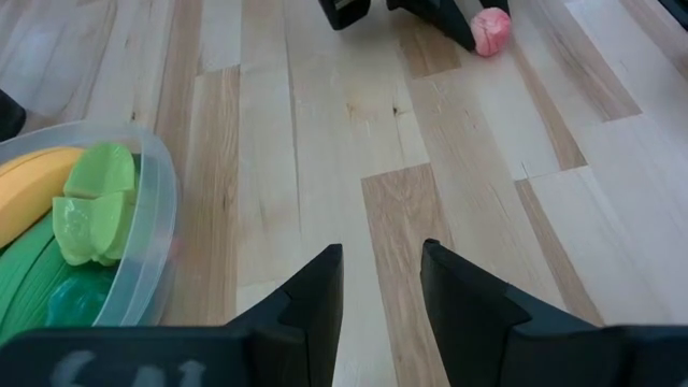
estimated 3D distance, pixel [125, 61] to the tupperware seen at [151, 232]: 254 millimetres
camera depth of the tupperware seen at [151, 232]: 189 millimetres
pixel [421, 325] or pixel [545, 104] nearer camera: pixel [421, 325]
pixel [91, 123] camera distance: 241 millimetres
camera range to pixel [603, 76]: 226 millimetres
true distance pixel [421, 325] to pixel [91, 123]: 255 millimetres
